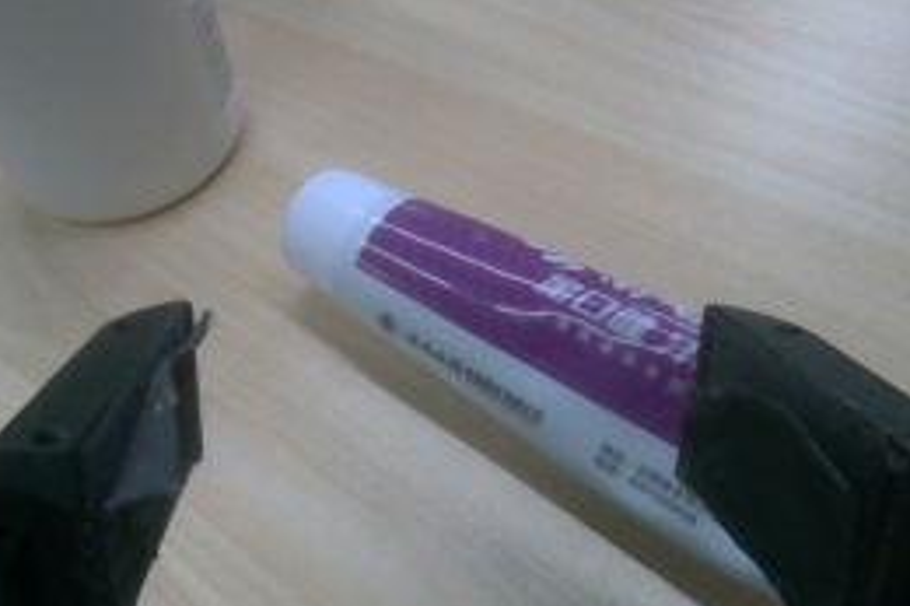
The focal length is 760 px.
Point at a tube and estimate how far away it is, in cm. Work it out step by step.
Location: (558, 345)
Endpoints: (508, 426), (607, 277)
Size in pixels = sqrt((607 - 508)^2 + (426 - 277)^2) = 179 px
True size: about 3.4 cm
Depth = focal length * true size / size in pixels = 760 * 3.4 / 179 = 14.4 cm
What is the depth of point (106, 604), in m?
0.070
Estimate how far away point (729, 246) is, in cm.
18.0
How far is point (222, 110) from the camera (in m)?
0.207
